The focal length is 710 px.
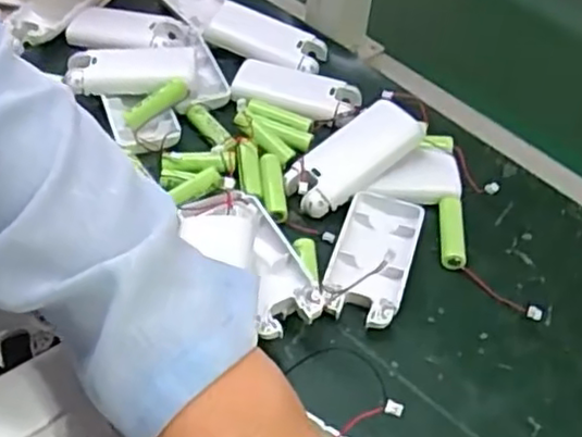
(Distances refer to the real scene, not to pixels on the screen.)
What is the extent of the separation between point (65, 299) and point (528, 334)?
262 millimetres

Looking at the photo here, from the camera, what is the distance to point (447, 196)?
0.462 meters

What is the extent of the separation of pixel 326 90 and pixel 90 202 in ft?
0.874

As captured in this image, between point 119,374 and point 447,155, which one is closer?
point 119,374

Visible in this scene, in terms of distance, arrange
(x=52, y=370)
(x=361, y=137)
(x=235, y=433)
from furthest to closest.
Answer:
(x=361, y=137)
(x=52, y=370)
(x=235, y=433)

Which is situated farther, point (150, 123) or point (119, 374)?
point (150, 123)

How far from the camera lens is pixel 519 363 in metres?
0.402

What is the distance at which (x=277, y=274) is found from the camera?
40.5 centimetres

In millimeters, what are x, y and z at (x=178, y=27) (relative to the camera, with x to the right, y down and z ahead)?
(-89, -151, 552)

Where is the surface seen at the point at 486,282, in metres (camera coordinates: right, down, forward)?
(0.118, 0.038, 0.433)

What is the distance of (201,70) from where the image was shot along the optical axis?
1.786 ft

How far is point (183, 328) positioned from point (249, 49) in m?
0.319

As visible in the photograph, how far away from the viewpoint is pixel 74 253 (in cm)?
28.5

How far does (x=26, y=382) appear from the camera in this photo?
0.363 metres

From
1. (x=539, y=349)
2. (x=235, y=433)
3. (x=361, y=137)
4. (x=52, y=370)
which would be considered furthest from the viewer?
(x=361, y=137)

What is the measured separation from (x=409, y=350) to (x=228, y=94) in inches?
8.98

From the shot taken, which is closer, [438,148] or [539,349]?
[539,349]

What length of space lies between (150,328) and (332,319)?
152mm

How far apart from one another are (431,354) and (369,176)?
12.0cm

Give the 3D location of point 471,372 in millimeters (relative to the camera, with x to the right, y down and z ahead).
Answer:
(99, 84, 396)

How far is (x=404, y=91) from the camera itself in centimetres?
53.4

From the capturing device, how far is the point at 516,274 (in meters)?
0.438

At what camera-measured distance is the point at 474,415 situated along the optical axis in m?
0.379
